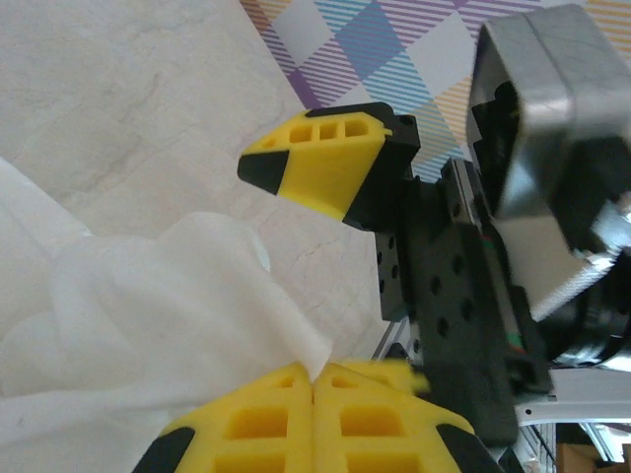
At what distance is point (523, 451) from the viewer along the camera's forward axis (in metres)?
0.783

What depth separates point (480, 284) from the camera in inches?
4.75

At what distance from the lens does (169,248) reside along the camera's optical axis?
0.135 metres

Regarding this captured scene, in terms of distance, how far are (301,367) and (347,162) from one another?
0.333 feet

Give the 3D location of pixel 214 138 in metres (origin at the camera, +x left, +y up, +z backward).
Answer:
(0.117, 0.122, -0.475)

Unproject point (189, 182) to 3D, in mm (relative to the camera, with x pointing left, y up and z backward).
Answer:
(133, 61, -428)

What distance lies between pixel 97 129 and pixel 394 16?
0.461 metres

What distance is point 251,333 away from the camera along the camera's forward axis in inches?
4.26

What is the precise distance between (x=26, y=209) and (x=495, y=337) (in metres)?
0.339

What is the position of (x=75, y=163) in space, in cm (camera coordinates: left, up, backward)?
(21.1, 6.7, -34.6)

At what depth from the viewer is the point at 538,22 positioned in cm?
9.3

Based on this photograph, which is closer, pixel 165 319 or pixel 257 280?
pixel 257 280

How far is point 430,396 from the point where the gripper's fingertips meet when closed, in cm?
3.5

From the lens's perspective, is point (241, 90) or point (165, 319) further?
point (241, 90)

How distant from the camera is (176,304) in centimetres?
12.9

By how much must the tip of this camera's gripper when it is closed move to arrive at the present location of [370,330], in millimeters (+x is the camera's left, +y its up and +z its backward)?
(-87, -101, -473)

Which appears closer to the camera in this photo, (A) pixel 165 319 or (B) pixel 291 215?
(A) pixel 165 319

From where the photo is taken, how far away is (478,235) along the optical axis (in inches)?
5.27

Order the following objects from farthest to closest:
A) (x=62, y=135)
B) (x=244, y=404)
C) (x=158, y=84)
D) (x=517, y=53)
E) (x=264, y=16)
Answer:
(x=264, y=16), (x=158, y=84), (x=62, y=135), (x=517, y=53), (x=244, y=404)

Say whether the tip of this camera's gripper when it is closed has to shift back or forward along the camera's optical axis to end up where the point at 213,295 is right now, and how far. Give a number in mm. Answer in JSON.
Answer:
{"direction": "forward", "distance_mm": 27}

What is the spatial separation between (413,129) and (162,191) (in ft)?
1.007

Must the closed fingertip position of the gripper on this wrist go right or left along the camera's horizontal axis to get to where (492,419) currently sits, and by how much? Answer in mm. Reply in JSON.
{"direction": "right", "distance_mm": 46}

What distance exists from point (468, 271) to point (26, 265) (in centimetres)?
31.5

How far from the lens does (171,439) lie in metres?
0.060

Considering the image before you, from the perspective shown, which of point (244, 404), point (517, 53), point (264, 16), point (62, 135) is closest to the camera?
point (244, 404)

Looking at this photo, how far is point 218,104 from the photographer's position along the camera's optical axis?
50.0 centimetres
